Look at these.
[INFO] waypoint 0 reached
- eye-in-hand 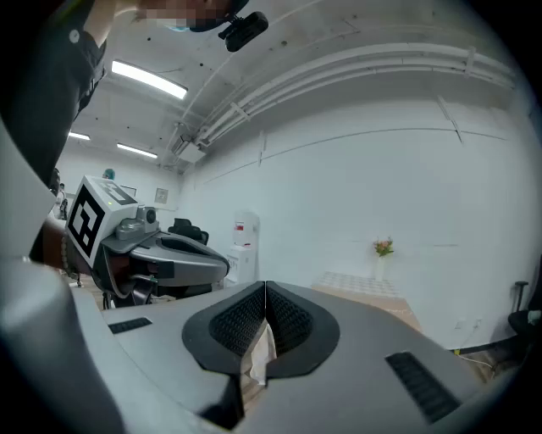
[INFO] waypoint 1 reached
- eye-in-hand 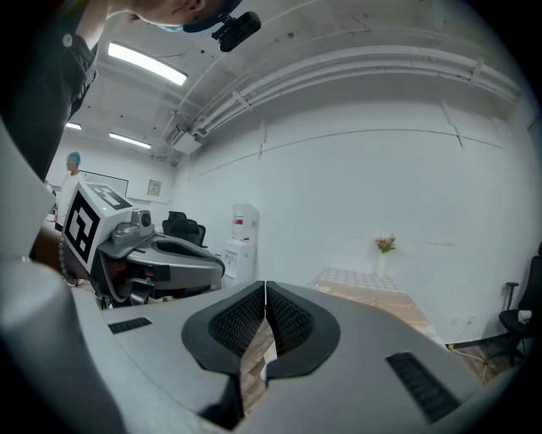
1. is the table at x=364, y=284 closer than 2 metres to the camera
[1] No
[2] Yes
[2]
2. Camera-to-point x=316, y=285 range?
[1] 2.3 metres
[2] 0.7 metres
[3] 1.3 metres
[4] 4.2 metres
[2]
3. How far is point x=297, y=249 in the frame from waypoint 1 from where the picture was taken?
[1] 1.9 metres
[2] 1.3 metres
[2]
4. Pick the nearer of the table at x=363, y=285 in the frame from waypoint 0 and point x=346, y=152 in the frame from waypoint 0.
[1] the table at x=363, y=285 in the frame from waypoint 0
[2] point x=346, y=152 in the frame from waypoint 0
[1]
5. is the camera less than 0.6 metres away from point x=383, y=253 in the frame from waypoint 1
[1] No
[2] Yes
[1]
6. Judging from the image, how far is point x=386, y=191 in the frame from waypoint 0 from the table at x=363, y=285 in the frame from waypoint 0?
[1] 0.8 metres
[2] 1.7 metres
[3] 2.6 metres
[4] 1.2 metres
[1]
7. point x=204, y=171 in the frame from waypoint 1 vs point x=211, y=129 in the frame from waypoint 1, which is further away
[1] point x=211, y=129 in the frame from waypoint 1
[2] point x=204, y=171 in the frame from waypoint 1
[2]
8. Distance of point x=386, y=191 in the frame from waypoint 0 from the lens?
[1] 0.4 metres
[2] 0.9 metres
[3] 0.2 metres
[2]
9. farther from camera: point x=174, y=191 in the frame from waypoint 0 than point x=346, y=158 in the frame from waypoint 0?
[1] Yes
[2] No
[1]
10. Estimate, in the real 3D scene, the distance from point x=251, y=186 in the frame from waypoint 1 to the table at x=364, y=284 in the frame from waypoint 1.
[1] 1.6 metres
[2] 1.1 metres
[1]
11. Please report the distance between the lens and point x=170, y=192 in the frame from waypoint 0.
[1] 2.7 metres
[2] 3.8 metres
[2]
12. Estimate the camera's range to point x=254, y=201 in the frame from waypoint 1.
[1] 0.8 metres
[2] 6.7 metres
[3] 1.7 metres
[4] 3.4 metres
[3]
